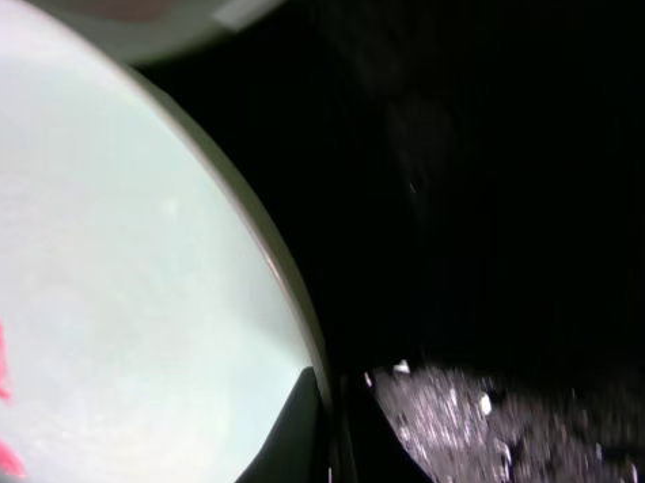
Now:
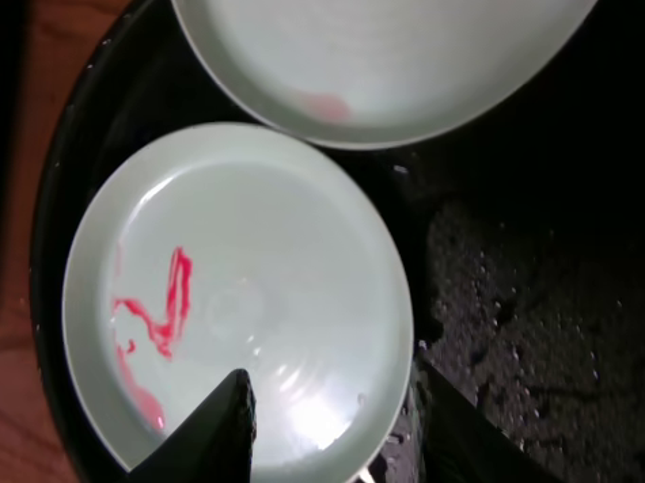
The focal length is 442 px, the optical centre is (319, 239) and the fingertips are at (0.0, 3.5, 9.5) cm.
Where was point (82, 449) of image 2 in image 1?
out of view
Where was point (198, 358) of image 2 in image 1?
[39, 398]
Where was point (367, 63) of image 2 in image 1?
out of view
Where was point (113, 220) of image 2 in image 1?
out of view
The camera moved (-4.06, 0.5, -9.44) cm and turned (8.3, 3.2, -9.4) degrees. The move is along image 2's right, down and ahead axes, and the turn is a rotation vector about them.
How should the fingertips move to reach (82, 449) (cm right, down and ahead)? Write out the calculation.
Same point in image 1: out of view, so can't triangulate
Depth by eye ~ 23.7 cm
Right of the camera ~ -12.9 cm
Down from the camera ~ 11.4 cm
From the fingertips = (right, down, depth) - fingertips = (-12.9, 11.4, 23.7) - (0.0, 3.5, 9.5) = (-12.9, 7.9, 14.2) cm
Is that point where the fingertips would close? no
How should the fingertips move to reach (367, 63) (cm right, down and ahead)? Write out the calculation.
Same point in image 1: out of view, so can't triangulate
Depth by eye ~ 19.1 cm
Right of the camera = (x - centre x) * depth / focal length = (367 - 319) * 19.1 / 442 = 2.1 cm
Down from the camera = (y - centre y) * depth / focal length = (63 - 239) * 19.1 / 442 = -7.6 cm
From the fingertips = (right, down, depth) - fingertips = (2.1, -7.6, 19.1) - (0.0, 3.5, 9.5) = (2.1, -11.1, 9.6) cm
Is that point where the fingertips would close? no
